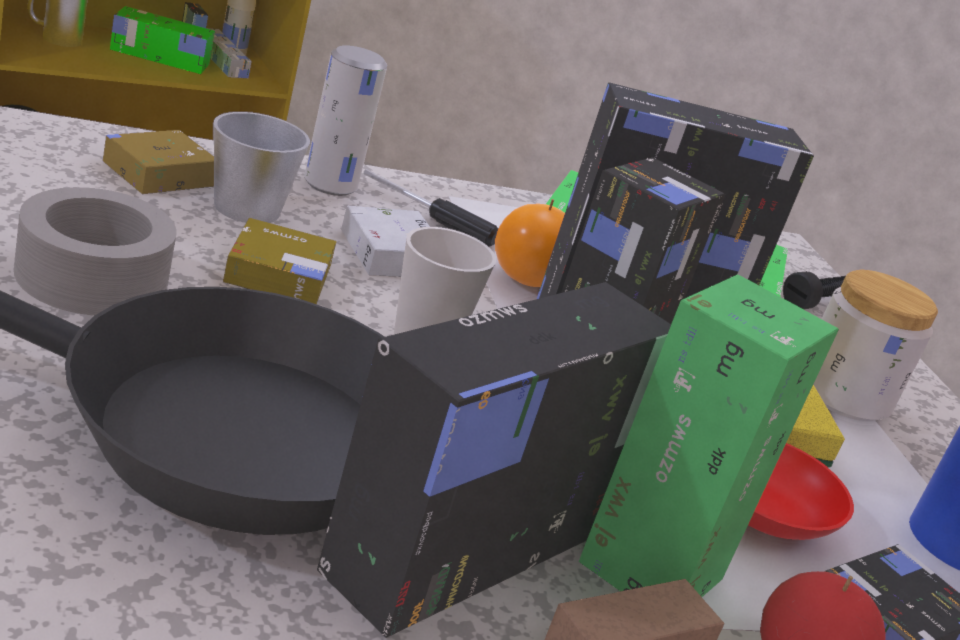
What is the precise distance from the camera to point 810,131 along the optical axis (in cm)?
326.2

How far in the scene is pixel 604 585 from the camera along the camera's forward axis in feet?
2.53

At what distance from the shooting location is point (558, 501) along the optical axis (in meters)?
0.74

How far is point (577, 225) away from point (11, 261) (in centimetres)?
42.8

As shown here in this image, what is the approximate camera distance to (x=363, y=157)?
1176 millimetres

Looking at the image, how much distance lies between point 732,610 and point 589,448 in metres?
0.15

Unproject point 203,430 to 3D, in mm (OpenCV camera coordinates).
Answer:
(-178, 71, 794)

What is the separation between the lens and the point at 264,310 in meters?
0.89

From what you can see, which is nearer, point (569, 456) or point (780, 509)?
point (569, 456)

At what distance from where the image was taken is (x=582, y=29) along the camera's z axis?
3365mm

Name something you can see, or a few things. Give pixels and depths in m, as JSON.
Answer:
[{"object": "can", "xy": [345, 120], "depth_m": 1.141}, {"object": "box", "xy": [706, 436], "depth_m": 0.706}]

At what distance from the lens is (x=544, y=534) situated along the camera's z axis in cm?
75.5

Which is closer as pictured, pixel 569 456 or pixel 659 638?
pixel 659 638

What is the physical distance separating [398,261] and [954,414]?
0.53 metres

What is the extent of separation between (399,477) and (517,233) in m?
0.47

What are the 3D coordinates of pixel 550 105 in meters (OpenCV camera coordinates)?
(0.199, -0.605, 3.475)

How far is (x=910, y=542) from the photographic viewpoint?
91.2 cm

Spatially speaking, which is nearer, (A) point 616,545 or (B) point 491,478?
(B) point 491,478
